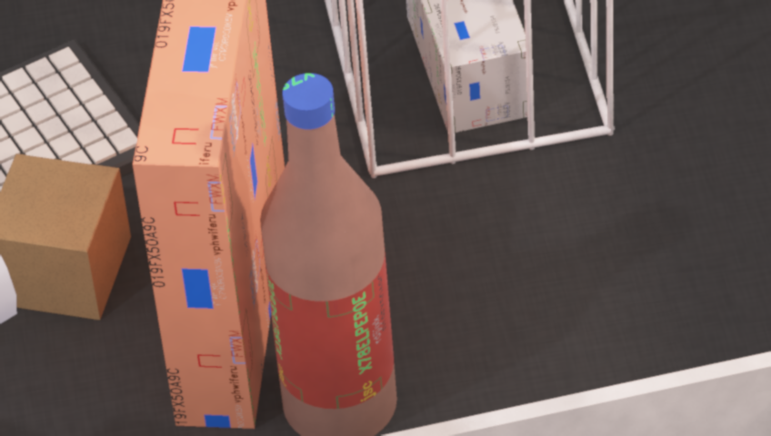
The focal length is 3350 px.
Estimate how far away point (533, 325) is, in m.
2.262
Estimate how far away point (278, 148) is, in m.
2.292
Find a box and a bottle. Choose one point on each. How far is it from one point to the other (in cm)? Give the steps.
Box: at (210, 202), depth ≈ 204.5 cm
Bottle: at (326, 278), depth ≈ 207.4 cm
Gap in the image plane ≈ 8.5 cm
Depth gap = 207.4 − 204.5 = 2.9 cm
Distance = √(gap in the image plane² + depth gap²) = √(8.5² + 2.9²) = 9.0 cm
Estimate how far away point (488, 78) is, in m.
2.347
